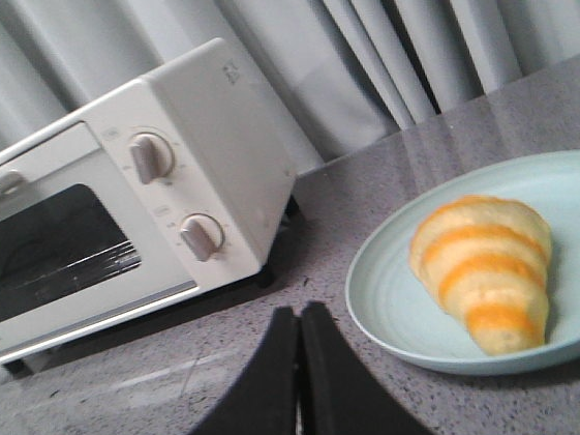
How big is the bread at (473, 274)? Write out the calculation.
Real size ~ 7.9 cm
Endpoints: (412, 271), (545, 278)
Size in the image = sqrt((545 - 412)**2 + (278 - 271)**2) = 133 px
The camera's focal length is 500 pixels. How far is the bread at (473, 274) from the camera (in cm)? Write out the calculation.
Distance = focal length * real size / size in the image = 500 * 7.9 / 133 = 29.7 cm
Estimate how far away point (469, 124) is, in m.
0.567
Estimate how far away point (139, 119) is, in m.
0.376
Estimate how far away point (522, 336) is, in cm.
23.8
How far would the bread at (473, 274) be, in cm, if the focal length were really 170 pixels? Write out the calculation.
Distance = focal length * real size / size in the image = 170 * 7.9 / 133 = 10.1 cm
